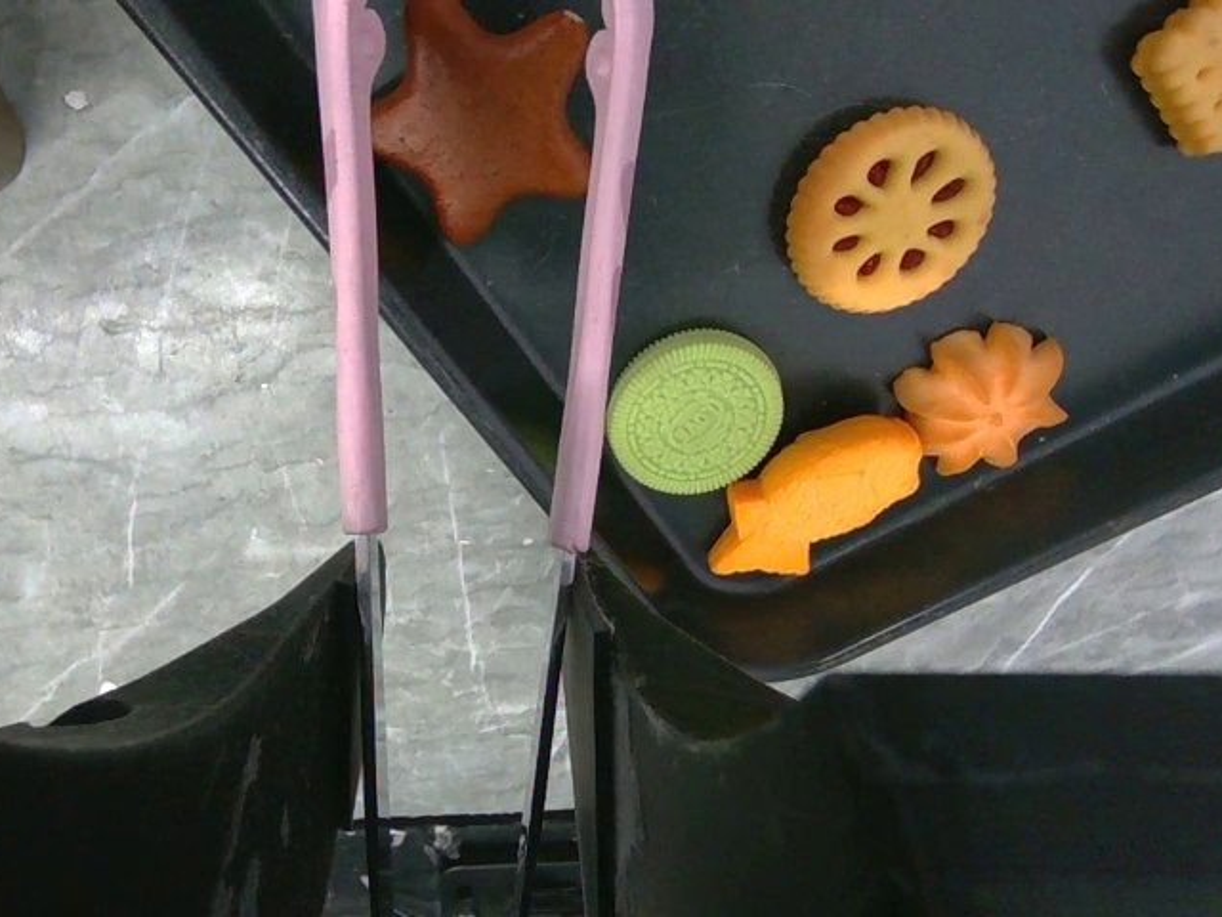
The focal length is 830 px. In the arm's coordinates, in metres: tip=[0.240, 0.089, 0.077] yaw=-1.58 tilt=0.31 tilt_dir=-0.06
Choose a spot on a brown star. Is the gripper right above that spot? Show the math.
Brown star: pixel (470, 125)
Spot straight below the gripper: (477, 431)
Gap right in the image: about -0.001 m
Gap up in the image: about 0.063 m
Image right, in the arm's axes = (cos(yaw), sin(yaw)) = (cos(-1.58), sin(-1.58)) = (-0.009, -1.000)
Image up, in the arm's axes = (-sin(yaw), cos(yaw)) = (1.000, -0.009)
Move = gap right * image right + gap up * image up = -0.001 * (-0.009, -1.000) + 0.063 * (1.000, -0.009) = (0.063, 0.000) m
Target = tip + move = (0.240, 0.089) + (0.063, 0.000) = (0.303, 0.089) m
Distance to move = sqrt(0.063^2 + 0.000^2) = 0.063 m
Lined up (within 0.02 m)? 0.063 >= 0.02, so no
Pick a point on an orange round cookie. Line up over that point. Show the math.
Orange round cookie: pixel (892, 205)
Spot straight below the gripper: (477, 431)
Gap right in the image: about 0.091 m
Gap up in the image: about 0.046 m
Image right, in the arm's axes = (cos(yaw), sin(yaw)) = (cos(-1.58), sin(-1.58)) = (-0.009, -1.000)
Image up, in the arm's axes = (-sin(yaw), cos(yaw)) = (1.000, -0.009)
Move = gap right * image right + gap up * image up = 0.091 * (-0.009, -1.000) + 0.046 * (1.000, -0.009) = (0.045, -0.091) m
Target = tip + move = (0.240, 0.089) + (0.045, -0.091) = (0.285, -0.002) m
Distance to move = sqrt(0.045^2 + (-0.091)^2) = 0.102 m
Lined up before moving (within 0.02 m)? 0.102 >= 0.02, so no
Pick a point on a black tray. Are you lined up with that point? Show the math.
Black tray: pixel (1117, 262)
Spot straight below the gripper: (477, 431)
Gap right in the image: about 0.156 m
Gap up in the image: about 0.028 m
Image right, in the arm's axes = (cos(yaw), sin(yaw)) = (cos(-1.58), sin(-1.58)) = (-0.009, -1.000)
Image up, in the arm's axes = (-sin(yaw), cos(yaw)) = (1.000, -0.009)
Move = gap right * image right + gap up * image up = 0.156 * (-0.009, -1.000) + 0.028 * (1.000, -0.009) = (0.027, -0.156) m
Target = tip + move = (0.240, 0.089) + (0.027, -0.156) = (0.267, -0.067) m
Distance to move = sqrt(0.027^2 + (-0.156)^2) = 0.158 m
Lined up (within 0.02 m)? 0.158 >= 0.02, so no
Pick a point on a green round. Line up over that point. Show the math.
Green round: pixel (695, 402)
Spot straight below the gripper: (477, 431)
Gap right in the image: about 0.053 m
Gap up in the image: about -0.003 m
Image right, in the arm's axes = (cos(yaw), sin(yaw)) = (cos(-1.58), sin(-1.58)) = (-0.009, -1.000)
Image up, in the arm's axes = (-sin(yaw), cos(yaw)) = (1.000, -0.009)
Move = gap right * image right + gap up * image up = 0.053 * (-0.009, -1.000) + (-0.003) * (1.000, -0.009) = (-0.003, -0.053) m
Target = tip + move = (0.240, 0.089) + (-0.003, -0.053) = (0.237, 0.036) m
Distance to move = sqrt((-0.003)^2 + (-0.053)^2) = 0.053 m
Lined up before moving (within 0.02 m)? 0.053 >= 0.02, so no
